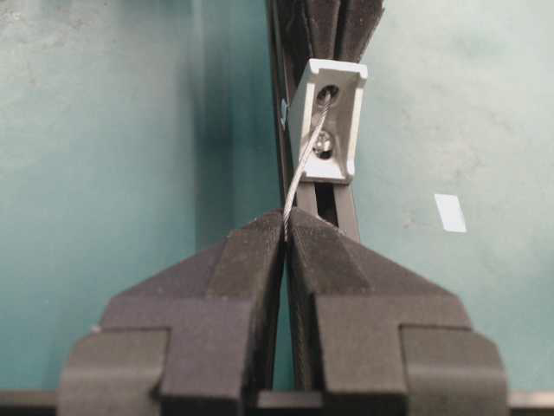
- Determine the distance from the metal fitting at (329, 121) to the surface at (163, 249).
- 72 mm or so.
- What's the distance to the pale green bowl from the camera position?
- I don't see the pale green bowl anywhere in the frame.
